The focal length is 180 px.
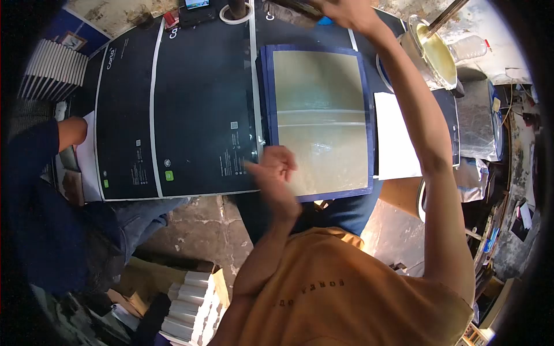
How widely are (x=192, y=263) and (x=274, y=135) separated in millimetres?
1592

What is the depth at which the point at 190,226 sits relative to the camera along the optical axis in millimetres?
1285

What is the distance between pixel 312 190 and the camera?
329 millimetres

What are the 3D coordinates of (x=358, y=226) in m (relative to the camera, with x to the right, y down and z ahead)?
(0.268, 0.178, 0.515)

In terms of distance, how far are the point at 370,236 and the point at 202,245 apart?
1.534 m

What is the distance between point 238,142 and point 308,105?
0.597 feet

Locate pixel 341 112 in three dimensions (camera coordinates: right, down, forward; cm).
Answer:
(12.5, -11.6, 31.3)

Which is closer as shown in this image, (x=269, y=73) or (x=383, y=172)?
(x=269, y=73)

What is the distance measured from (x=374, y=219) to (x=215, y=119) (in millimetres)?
1577

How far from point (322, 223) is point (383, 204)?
121.2 centimetres

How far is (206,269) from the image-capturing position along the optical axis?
4.486ft

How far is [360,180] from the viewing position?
33.5cm

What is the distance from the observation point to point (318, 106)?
1.013 ft

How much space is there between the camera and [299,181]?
0.325 m

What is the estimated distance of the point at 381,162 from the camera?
1.384ft

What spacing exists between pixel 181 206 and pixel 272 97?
126.7 cm

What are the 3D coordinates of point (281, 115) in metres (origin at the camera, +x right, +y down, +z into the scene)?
(0.009, -0.104, 0.311)

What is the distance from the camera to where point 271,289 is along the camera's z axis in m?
0.275

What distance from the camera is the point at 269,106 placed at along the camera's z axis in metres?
0.310
